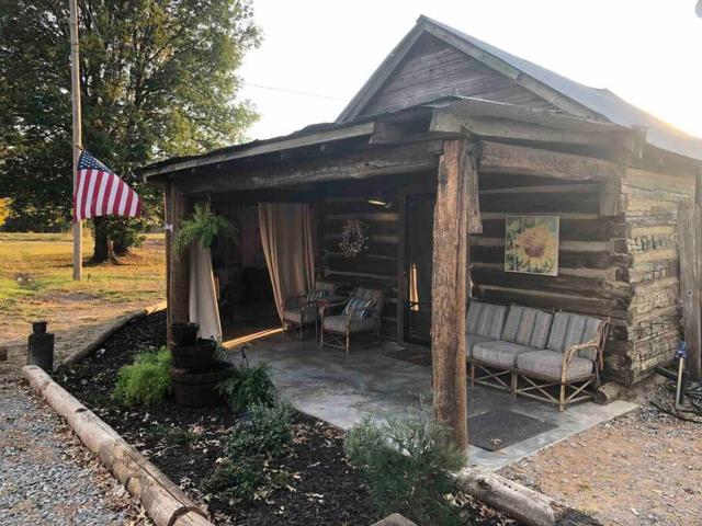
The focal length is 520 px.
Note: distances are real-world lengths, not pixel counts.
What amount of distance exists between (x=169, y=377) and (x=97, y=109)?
13.1m

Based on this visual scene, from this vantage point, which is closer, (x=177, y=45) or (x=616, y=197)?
(x=616, y=197)

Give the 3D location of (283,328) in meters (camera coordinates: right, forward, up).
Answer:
(-1.13, 8.67, -1.09)

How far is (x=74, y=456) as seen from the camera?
4.12 m

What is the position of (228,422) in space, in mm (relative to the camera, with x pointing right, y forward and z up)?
(-1119, 4742, -1460)

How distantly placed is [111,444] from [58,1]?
1636cm

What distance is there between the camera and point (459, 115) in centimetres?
330

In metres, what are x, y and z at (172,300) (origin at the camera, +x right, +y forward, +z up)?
(-2.46, 7.16, -0.52)

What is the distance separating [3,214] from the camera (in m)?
16.7

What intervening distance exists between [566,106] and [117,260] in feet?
56.7

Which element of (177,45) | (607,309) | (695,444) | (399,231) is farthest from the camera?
(177,45)

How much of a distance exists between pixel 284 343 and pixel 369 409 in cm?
325

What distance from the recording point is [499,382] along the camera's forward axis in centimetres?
581

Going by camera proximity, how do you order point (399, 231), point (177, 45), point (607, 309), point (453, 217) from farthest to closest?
point (177, 45), point (399, 231), point (607, 309), point (453, 217)

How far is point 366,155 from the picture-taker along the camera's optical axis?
13.8 ft

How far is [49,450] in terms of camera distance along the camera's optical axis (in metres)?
4.24

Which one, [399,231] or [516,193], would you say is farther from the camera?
[399,231]

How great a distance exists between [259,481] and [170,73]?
16.2 metres

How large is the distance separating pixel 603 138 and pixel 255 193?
5102 millimetres

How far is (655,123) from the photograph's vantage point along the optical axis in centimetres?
736

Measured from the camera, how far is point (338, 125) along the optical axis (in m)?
3.88

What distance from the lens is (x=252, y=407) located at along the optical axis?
4.24 m

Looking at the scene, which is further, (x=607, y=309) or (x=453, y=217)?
(x=607, y=309)
